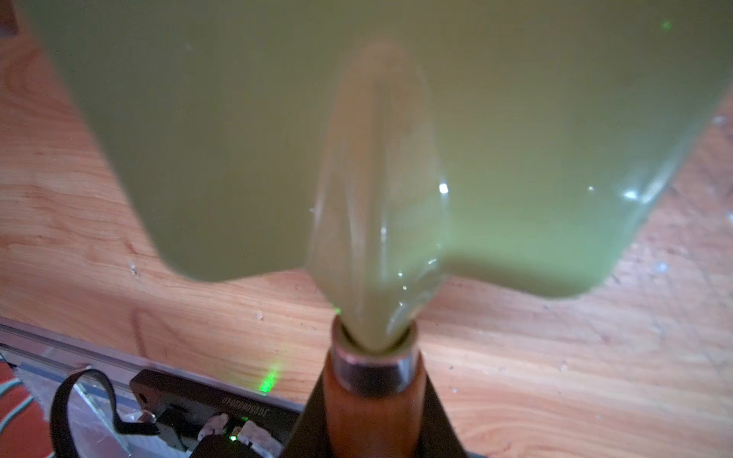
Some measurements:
Looking at point 661,190 and point 293,329, the one further back is point 293,329.
Measured from the camera, point 536,399 is 11.0 cm away.
The distance between the lens and point 176,308 is 15.1 cm.
Taking point 352,348 as the reference, point 604,302 is farther away by 2.6 cm.
